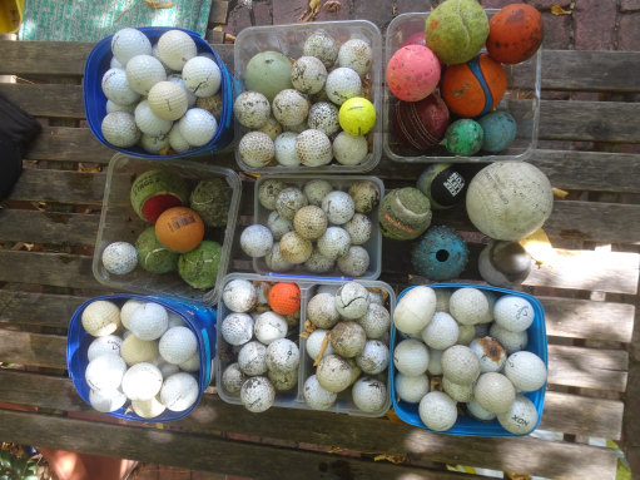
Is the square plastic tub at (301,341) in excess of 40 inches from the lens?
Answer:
no
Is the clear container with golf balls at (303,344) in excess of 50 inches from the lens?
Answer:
no
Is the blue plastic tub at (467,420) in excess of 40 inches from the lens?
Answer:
no
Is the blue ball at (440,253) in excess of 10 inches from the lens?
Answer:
yes
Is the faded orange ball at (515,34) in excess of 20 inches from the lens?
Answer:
yes
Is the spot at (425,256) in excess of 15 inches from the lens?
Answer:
yes
